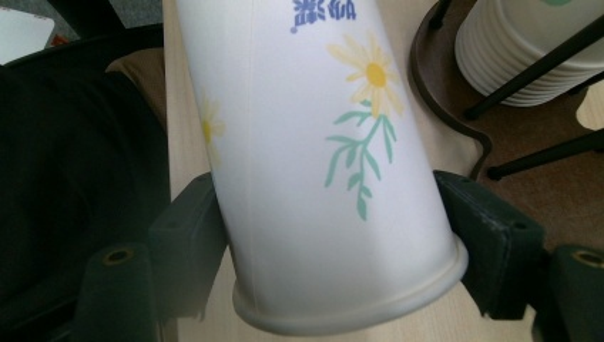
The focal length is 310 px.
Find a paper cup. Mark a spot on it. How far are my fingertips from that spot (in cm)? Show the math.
Where the fingertips would meet: pixel (325, 194), depth ≈ 11.2 cm
Paper cup: pixel (349, 252), depth ≈ 5.9 cm
Ahead = object depth - fingertip depth = 5.9 - 11.2 = -5.3 cm
Right of the fingertips ≈ 0.0 cm
Down from the fingertips ≈ 0.7 cm
Distance = √(ahead² + right² + down²) = √((-5.3)² + 0.0² + 0.7²) = 5.3 cm
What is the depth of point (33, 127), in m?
0.236
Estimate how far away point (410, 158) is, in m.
0.063
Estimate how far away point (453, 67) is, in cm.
19.1
